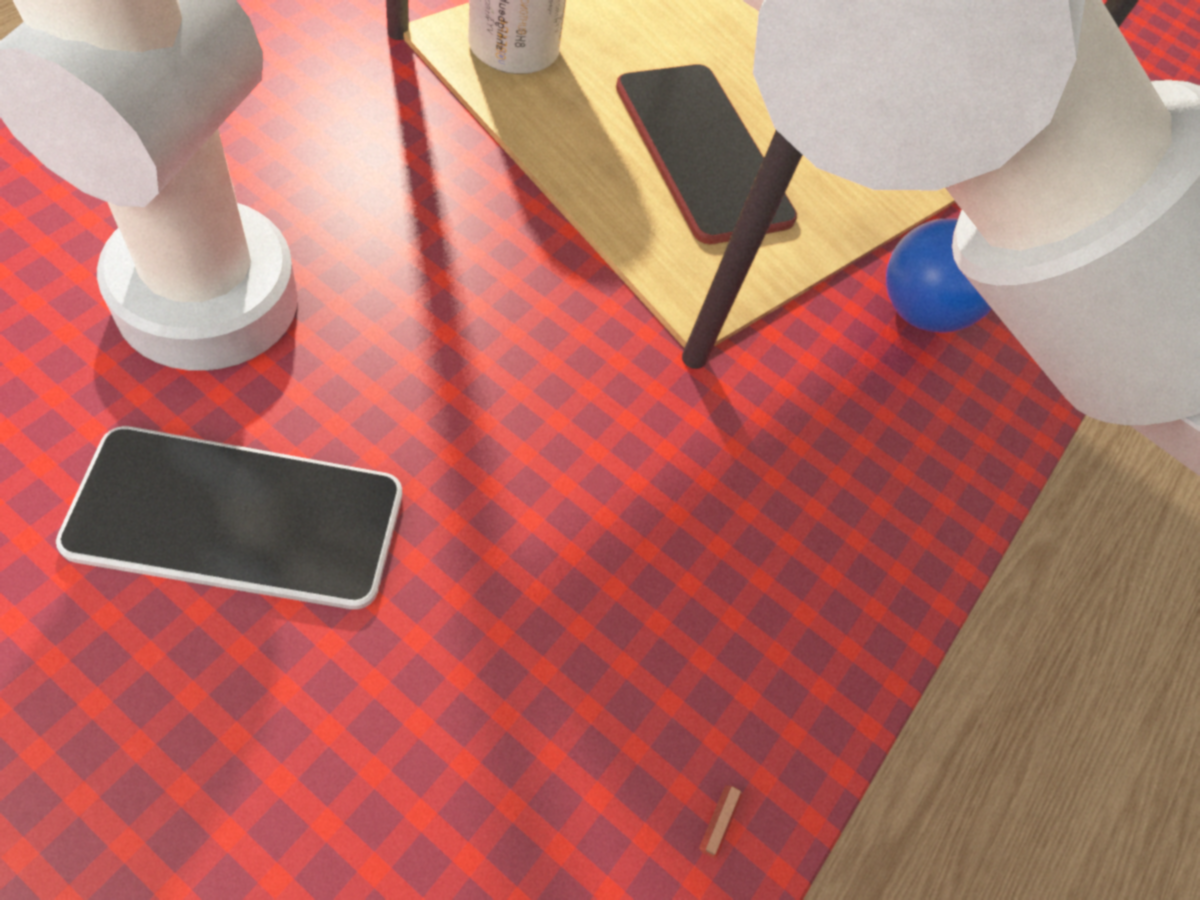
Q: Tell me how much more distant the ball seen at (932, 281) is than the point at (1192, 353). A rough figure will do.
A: 268 mm
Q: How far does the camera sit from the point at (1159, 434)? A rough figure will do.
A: 312 mm
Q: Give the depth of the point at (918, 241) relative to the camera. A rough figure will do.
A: 524 mm
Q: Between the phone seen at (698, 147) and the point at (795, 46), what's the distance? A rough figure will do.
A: 393 mm
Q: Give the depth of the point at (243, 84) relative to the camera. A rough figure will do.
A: 379 mm
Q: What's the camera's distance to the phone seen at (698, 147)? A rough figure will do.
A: 591 mm
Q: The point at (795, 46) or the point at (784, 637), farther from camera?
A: the point at (784, 637)
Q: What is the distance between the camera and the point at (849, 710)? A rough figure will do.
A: 438 mm
